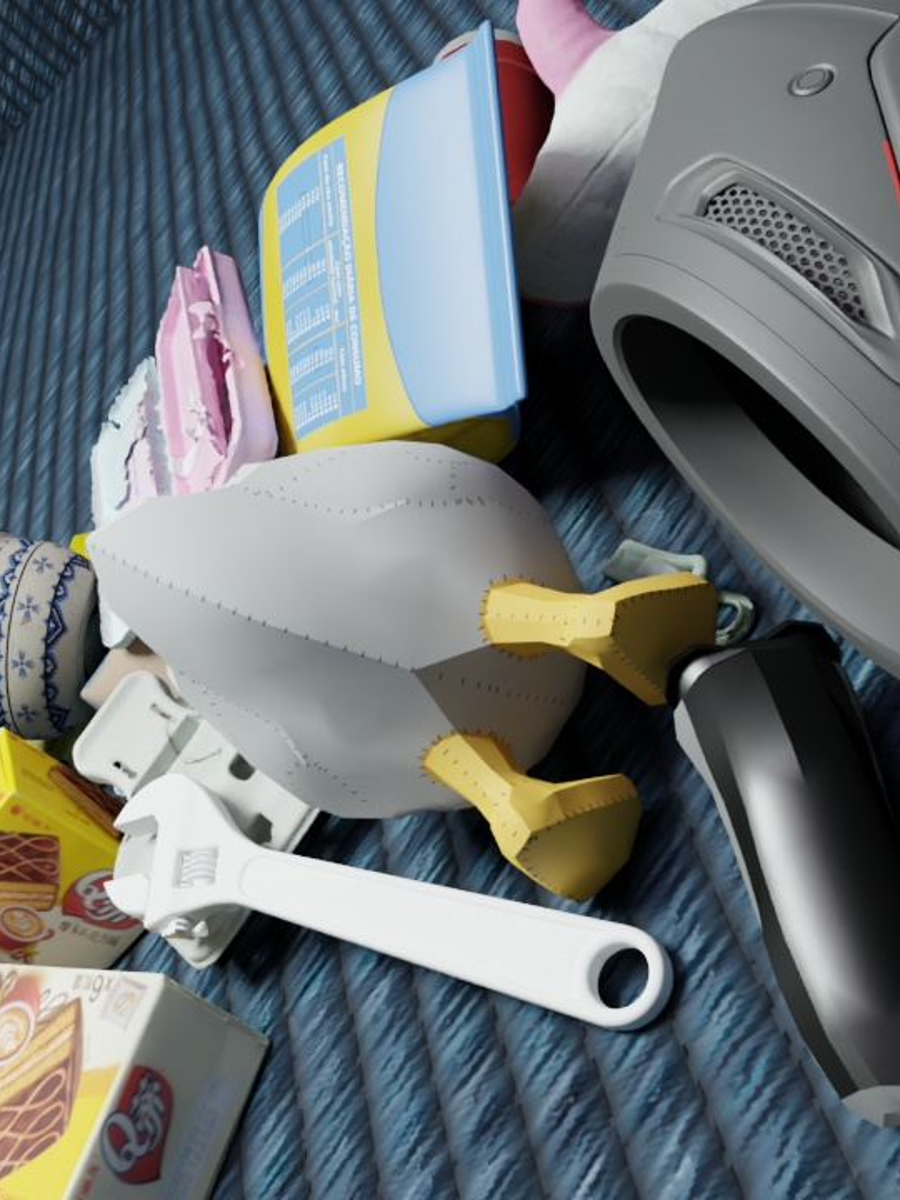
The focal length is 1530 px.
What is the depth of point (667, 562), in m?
0.573
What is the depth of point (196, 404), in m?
0.781
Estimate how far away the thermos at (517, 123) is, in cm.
87.7
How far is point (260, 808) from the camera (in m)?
0.659
